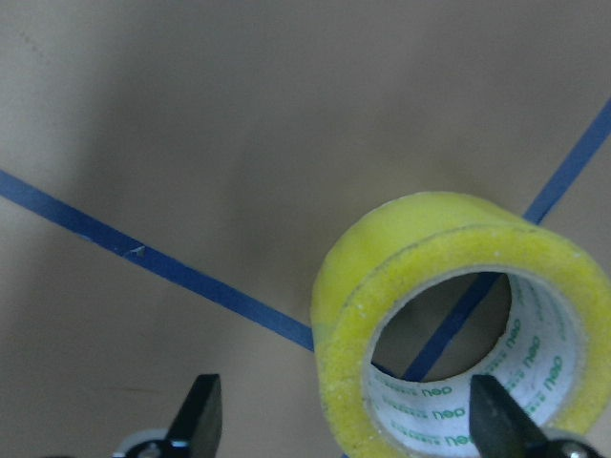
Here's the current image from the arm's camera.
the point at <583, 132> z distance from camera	188 millimetres.
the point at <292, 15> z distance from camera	168 millimetres.
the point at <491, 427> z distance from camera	130 millimetres.
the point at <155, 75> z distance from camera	170 millimetres.
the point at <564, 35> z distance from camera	177 millimetres.
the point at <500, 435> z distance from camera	123 millimetres.
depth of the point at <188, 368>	206 millimetres.
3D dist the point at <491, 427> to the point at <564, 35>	152 millimetres.
